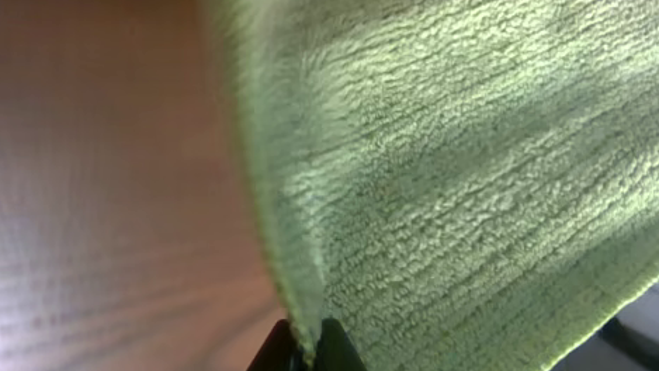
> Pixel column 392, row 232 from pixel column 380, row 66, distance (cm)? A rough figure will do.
5 cm
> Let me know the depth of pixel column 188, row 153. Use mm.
169 mm
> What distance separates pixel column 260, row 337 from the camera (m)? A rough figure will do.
0.24 m
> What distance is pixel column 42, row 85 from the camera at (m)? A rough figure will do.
0.13 m
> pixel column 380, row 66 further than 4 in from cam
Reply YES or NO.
YES
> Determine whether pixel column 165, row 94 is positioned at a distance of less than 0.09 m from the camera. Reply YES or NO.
NO
